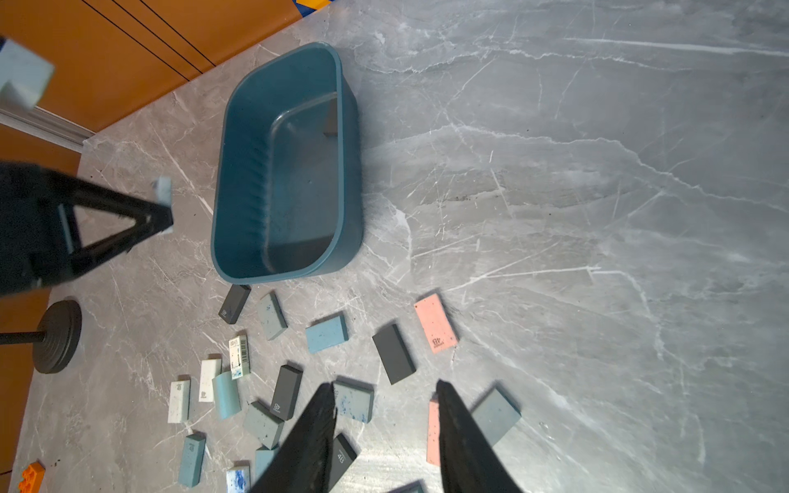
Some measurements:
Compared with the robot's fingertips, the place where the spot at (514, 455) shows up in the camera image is lower.
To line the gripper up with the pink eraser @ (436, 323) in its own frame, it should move 4.4 cm to the right and 8.6 cm down.
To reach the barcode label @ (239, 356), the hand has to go left.
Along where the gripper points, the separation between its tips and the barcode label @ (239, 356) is 16.8 cm.
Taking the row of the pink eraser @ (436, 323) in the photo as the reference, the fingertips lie below it.
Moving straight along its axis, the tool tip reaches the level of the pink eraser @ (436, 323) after 13.1 cm.
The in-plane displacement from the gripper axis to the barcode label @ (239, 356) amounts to 17.2 cm to the left and 16.8 cm down.
